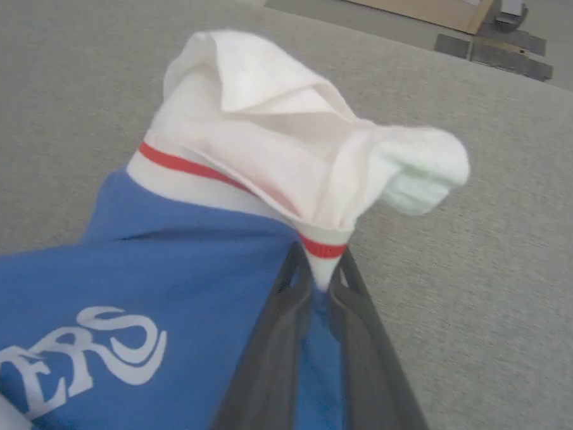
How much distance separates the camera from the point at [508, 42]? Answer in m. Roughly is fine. around 0.63 m
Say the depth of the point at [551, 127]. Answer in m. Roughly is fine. around 0.20 m
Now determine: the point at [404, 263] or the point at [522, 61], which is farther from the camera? the point at [522, 61]
